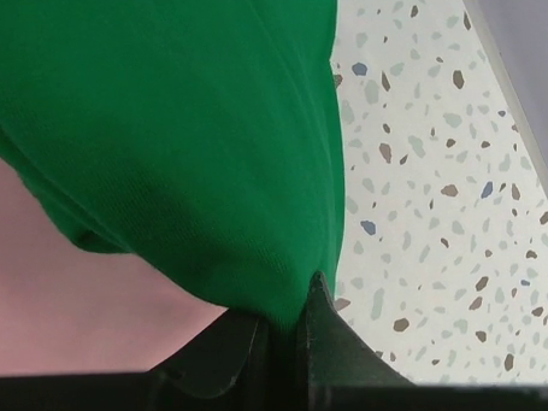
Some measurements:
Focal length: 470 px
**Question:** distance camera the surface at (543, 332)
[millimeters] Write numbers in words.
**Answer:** Five hundred forty-five millimetres.

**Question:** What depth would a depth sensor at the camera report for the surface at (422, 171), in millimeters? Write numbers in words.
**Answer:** Four hundred fifty-three millimetres.

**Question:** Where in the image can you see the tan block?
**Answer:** Not in frame.

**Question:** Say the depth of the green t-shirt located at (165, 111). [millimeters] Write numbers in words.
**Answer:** One hundred twenty-four millimetres.

